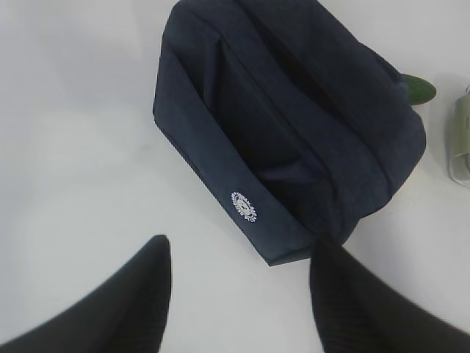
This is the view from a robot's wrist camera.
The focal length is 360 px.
- I need to point straight at the bag at <294, 125>. How much left/right, how much up/down? Report lengths in centimeters. Number only. Use signs: + is right and up.
= [3.5, 1.3]
- If I'm looking through this camera, how far away is the bag at <294, 125>? Report lengths in centimeters. Number only.
= 23.0
